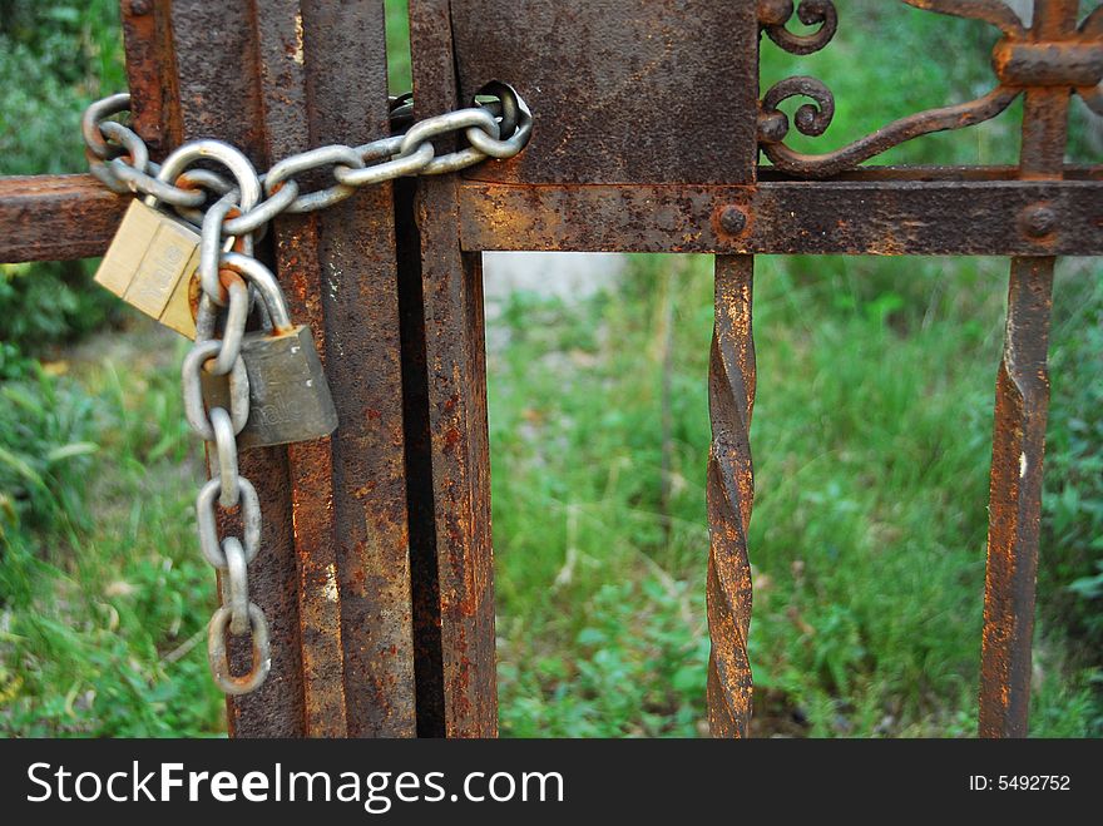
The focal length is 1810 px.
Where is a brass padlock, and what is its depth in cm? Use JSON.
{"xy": [168, 243], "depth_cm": 84.4}
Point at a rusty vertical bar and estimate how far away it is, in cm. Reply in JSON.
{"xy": [728, 496], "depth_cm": 91.9}
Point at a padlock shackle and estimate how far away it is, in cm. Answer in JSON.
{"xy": [218, 156], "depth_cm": 84.3}
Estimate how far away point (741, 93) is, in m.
0.86
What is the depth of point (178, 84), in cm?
86.8
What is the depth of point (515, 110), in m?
0.87
